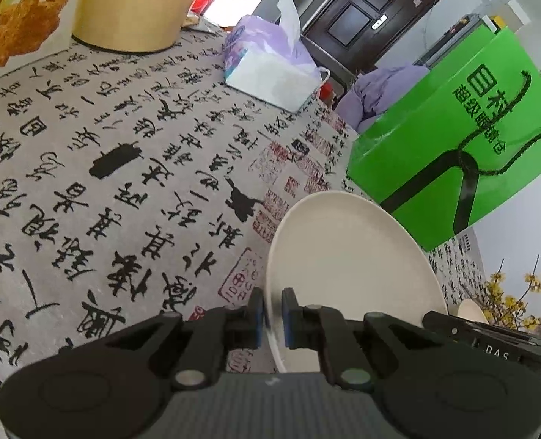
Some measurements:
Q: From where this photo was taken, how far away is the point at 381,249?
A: 24.8 centimeters, roughly.
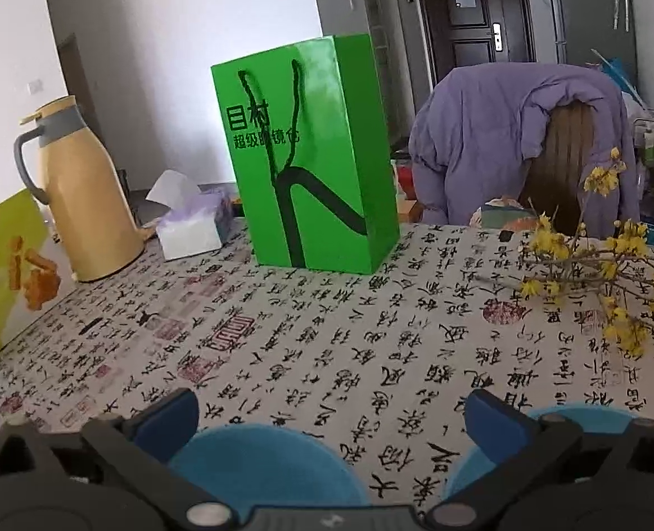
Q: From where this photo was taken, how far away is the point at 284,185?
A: 50.0 centimeters, roughly.
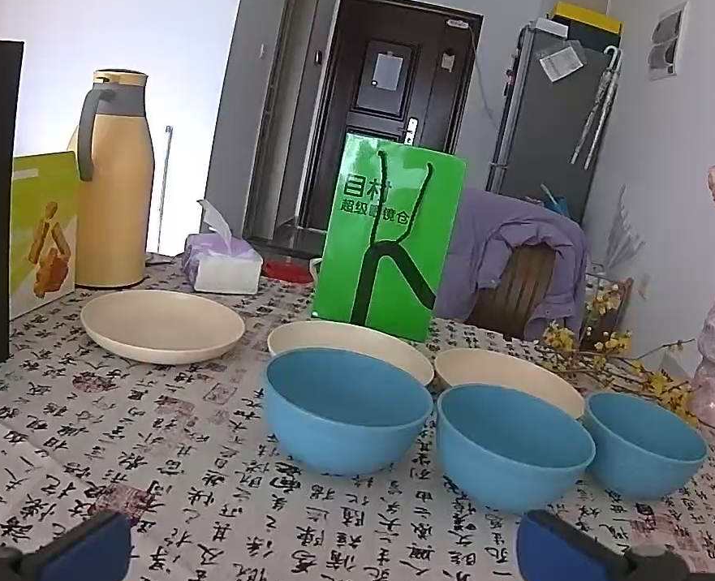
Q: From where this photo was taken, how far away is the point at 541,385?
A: 80.3 centimeters, roughly.
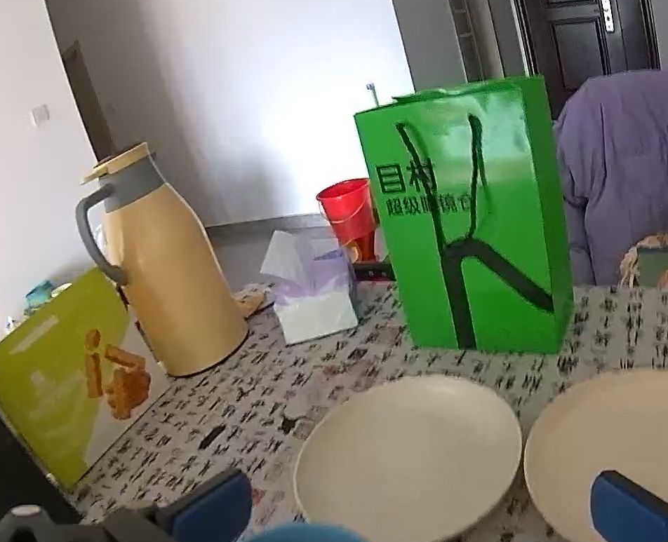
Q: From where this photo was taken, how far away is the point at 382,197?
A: 54.3 centimeters, roughly.
